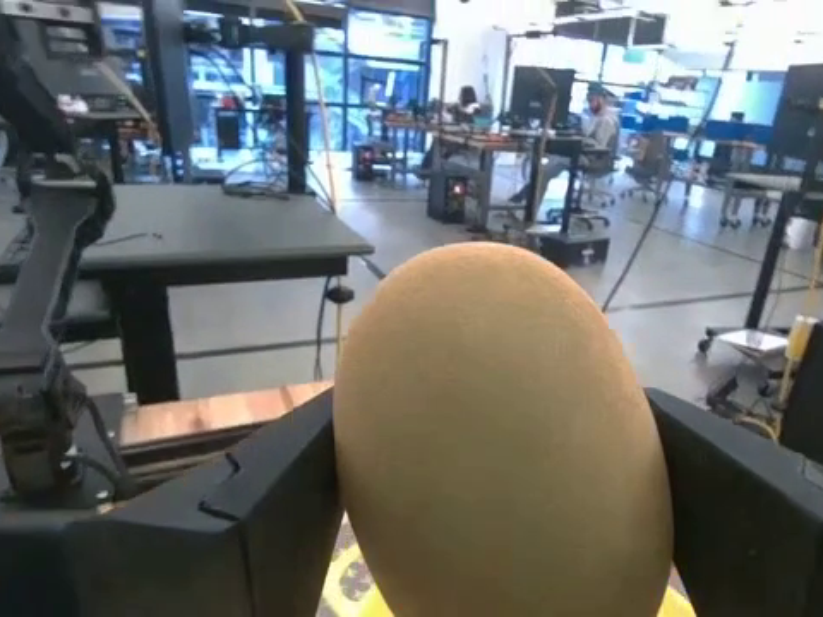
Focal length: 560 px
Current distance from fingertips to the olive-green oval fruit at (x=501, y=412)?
1.2 inches
